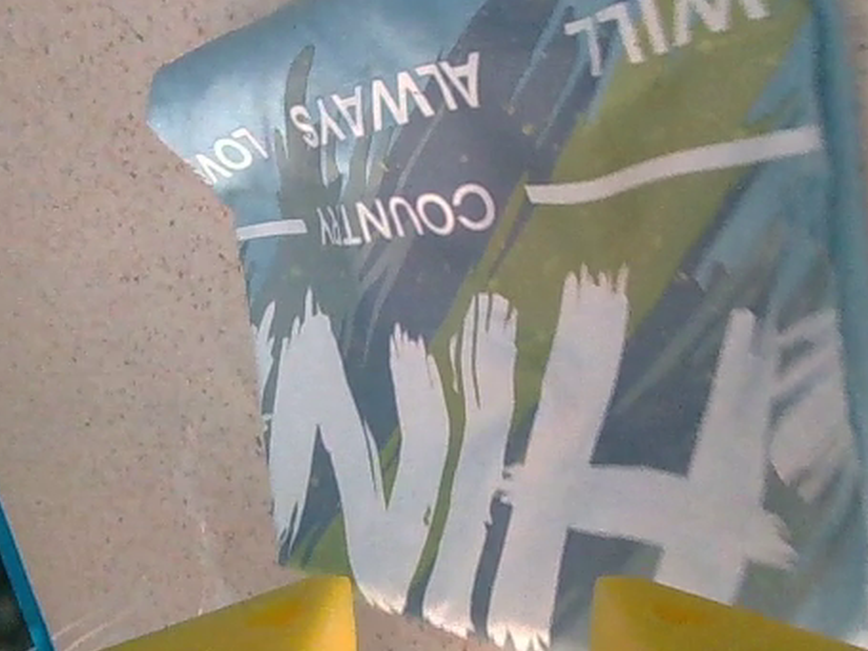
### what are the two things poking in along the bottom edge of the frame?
They look like the yellow fingers of the gripper.

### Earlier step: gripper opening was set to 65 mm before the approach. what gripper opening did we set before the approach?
The gripper opening was set to 65 mm.

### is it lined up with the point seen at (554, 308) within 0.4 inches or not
No

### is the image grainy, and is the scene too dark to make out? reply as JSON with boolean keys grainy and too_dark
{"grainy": true, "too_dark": false}

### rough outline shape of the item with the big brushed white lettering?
irregular, roughly four-sided

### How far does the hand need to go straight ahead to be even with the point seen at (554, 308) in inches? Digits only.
4

